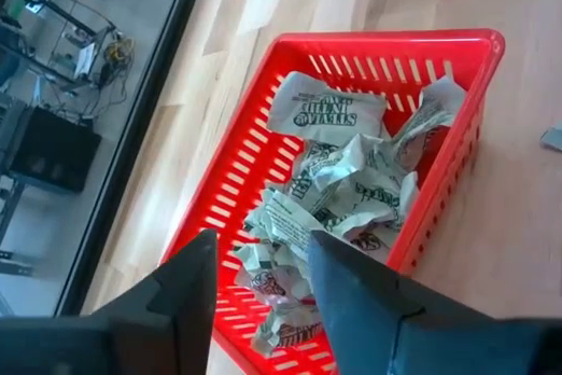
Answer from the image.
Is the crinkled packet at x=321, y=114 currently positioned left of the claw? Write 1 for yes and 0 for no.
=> 0
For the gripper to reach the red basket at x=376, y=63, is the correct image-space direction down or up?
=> Up
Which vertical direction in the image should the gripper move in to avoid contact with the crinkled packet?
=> Down
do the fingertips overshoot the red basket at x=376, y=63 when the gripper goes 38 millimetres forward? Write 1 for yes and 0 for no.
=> 0
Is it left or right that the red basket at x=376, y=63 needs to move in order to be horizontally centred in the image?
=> Left
